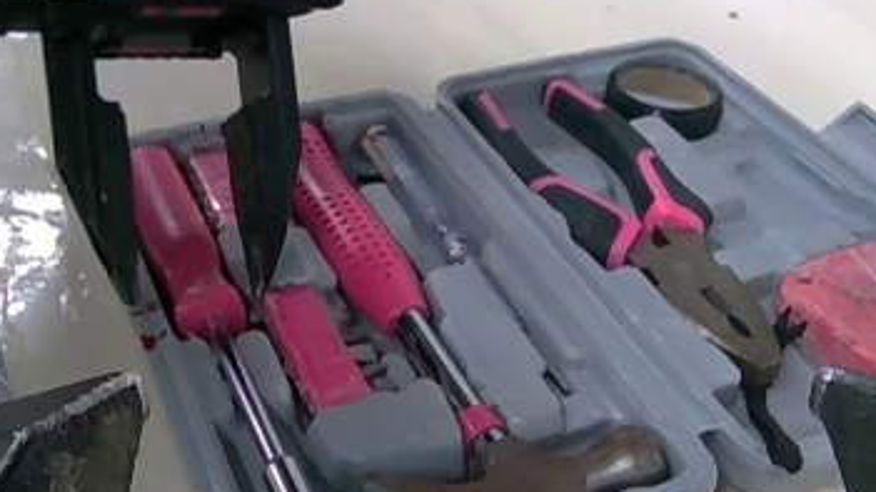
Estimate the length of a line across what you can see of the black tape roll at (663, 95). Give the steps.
Actual size: about 4.4 cm
Edge pixels: (609, 77), (720, 114)
Apparent size = sqrt((720 - 609)^2 + (114 - 77)^2) = 117 px
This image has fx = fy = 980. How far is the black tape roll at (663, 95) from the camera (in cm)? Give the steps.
Depth = focal length * actual size / apparent size = 980 * 4.4 / 117 = 36.9 cm
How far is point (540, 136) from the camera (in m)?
0.359
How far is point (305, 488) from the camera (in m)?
0.233
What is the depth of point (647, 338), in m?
0.267
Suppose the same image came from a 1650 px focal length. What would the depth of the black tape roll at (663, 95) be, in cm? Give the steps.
Depth = focal length * actual size / apparent size = 1650 * 4.4 / 117 = 62.1 cm
